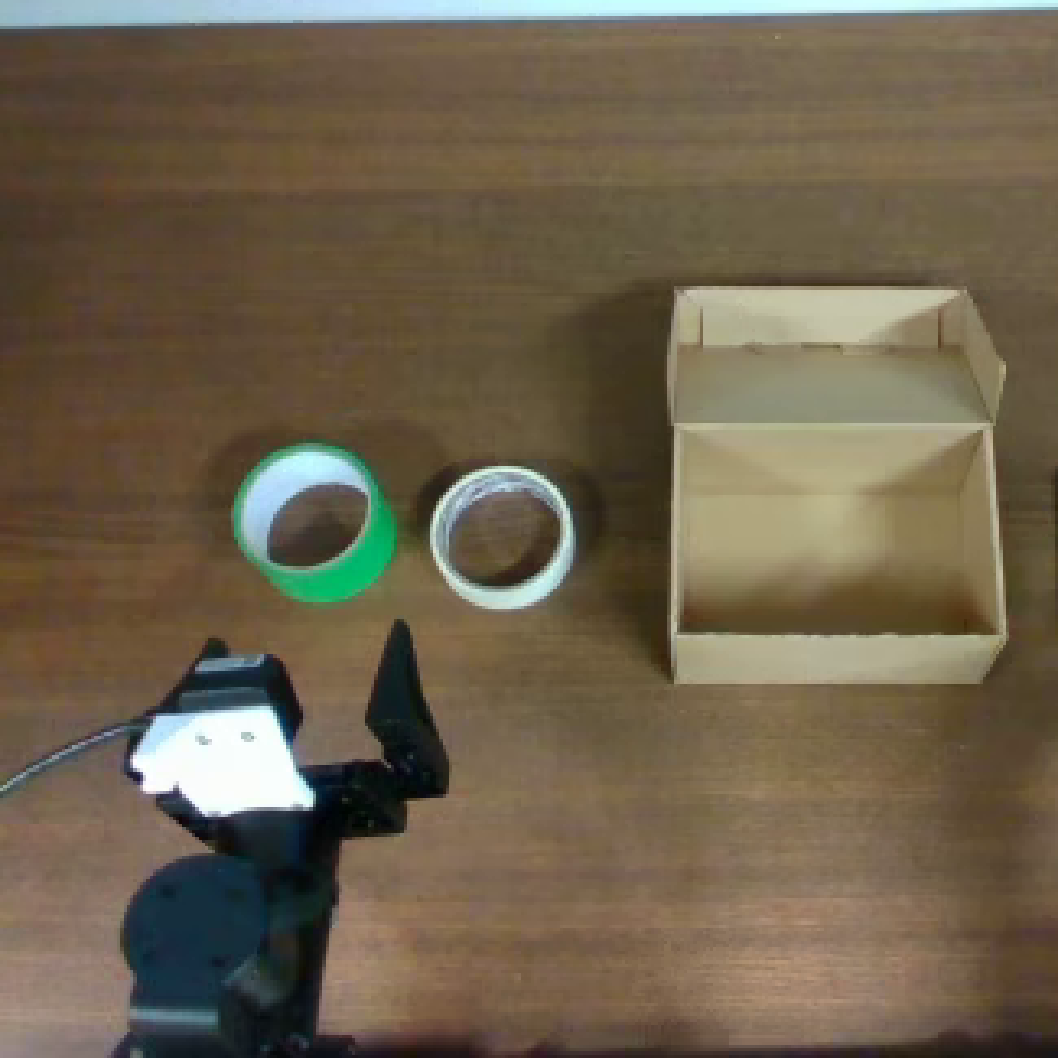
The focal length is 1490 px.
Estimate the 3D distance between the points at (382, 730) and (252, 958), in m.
0.139
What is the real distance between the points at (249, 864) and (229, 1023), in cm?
6.0
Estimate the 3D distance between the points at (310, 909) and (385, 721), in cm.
8.9
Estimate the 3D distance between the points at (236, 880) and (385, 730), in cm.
12.1
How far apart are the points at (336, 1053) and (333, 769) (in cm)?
13.3
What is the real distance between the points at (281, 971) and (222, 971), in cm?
4.4
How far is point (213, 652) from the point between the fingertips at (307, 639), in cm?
4.9
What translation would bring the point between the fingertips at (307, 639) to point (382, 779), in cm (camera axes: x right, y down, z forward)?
4.8, 6.5, -3.9
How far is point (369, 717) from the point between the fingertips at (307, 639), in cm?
9.3
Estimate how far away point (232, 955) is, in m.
0.577
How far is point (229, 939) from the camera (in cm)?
58.1
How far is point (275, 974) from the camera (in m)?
0.609
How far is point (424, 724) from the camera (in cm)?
74.9
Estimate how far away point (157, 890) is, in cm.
59.2
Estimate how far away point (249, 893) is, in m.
0.592
